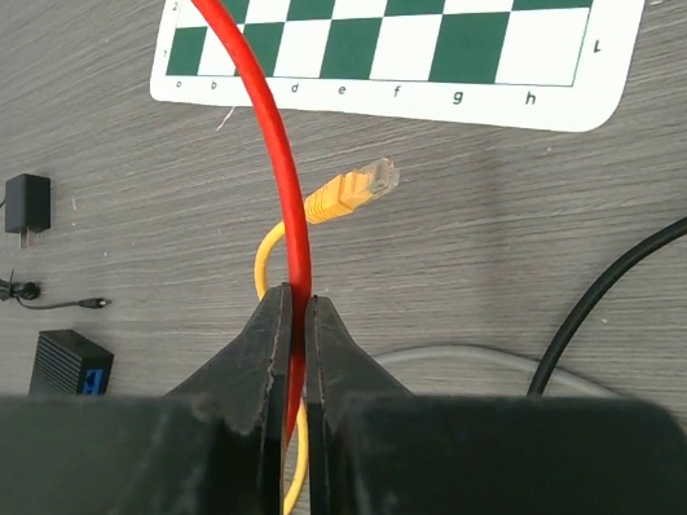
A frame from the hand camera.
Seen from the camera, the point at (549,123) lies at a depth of 269 millimetres.
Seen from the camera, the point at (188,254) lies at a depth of 393 millimetres.
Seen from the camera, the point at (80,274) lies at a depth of 462 millimetres.
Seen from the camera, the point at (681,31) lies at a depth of 243 millimetres.
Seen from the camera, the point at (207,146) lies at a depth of 392 millimetres.
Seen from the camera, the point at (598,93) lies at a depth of 258 millimetres.
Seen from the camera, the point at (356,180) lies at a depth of 205 millimetres.
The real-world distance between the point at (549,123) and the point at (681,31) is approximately 63 millimetres.
